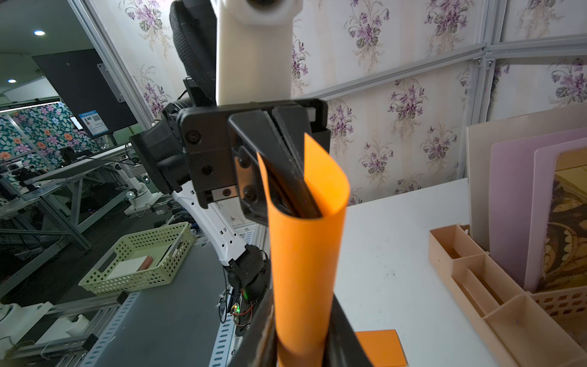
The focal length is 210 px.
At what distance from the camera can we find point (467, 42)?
1.976 ft

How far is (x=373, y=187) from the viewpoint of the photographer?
81.2 cm

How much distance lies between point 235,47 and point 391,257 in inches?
23.10

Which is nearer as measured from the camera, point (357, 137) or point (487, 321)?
point (487, 321)

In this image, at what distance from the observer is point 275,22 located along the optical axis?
102mm

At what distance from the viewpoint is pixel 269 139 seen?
10.4 cm

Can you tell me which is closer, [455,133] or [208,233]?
[208,233]

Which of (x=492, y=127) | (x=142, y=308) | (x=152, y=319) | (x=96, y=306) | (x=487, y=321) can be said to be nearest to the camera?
(x=487, y=321)

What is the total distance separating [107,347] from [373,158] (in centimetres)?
94.9

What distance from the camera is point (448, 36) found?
59.5 cm

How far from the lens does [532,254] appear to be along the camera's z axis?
12.68 inches

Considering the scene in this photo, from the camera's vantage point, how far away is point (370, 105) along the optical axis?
67.6cm

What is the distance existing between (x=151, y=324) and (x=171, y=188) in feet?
1.362

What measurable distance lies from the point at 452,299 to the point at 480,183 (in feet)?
0.765

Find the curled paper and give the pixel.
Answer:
(304,254)

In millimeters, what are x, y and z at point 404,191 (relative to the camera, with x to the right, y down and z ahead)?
(436, 33, 823)

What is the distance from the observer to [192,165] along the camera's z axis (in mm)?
126

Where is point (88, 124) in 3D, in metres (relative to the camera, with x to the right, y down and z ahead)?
(-0.667, -0.172, 0.662)
